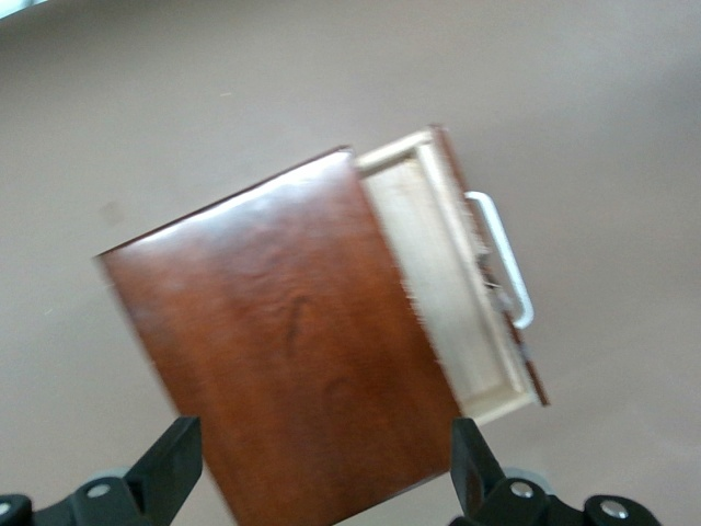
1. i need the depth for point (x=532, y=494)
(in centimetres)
Estimated at 10.0 cm.
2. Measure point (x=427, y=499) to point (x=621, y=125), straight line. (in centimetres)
approx 63.7 cm
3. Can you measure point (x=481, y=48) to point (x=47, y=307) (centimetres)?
Approximately 71.7 cm.
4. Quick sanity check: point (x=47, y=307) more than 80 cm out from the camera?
no
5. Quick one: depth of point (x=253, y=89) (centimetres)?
Point (x=253, y=89) sits about 58.6 cm away.
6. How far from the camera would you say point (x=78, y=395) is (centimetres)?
61.0 cm, roughly.
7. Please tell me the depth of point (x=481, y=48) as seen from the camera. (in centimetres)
Its depth is about 60.0 cm.
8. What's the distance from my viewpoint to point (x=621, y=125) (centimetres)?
Close to 62.2 cm.
